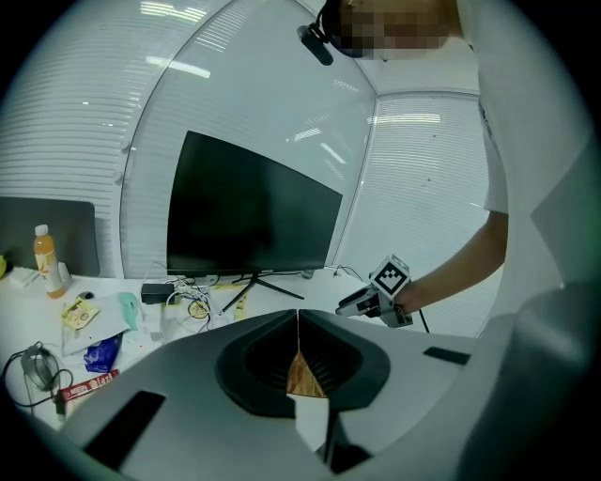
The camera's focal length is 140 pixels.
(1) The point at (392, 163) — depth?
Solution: Depth: 33.5 inches.
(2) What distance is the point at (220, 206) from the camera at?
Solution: Approximately 12.9 inches.
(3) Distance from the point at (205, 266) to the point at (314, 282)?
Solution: I get 21.6 inches.
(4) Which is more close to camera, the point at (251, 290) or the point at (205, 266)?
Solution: Going with the point at (205, 266).
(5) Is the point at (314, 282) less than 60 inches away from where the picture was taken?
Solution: Yep
